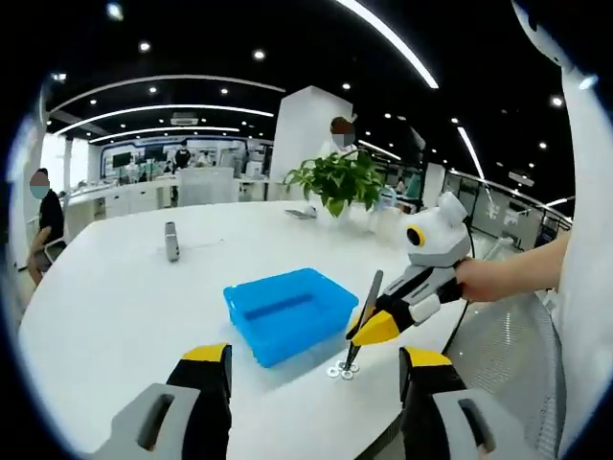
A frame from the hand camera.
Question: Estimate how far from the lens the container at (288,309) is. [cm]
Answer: ~32.3cm

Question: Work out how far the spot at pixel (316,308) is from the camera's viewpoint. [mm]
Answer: ~339mm

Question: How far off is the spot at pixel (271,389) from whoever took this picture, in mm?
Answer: ~186mm

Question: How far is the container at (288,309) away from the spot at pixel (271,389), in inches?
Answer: ~5.9in

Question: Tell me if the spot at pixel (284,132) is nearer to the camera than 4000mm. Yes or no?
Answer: yes

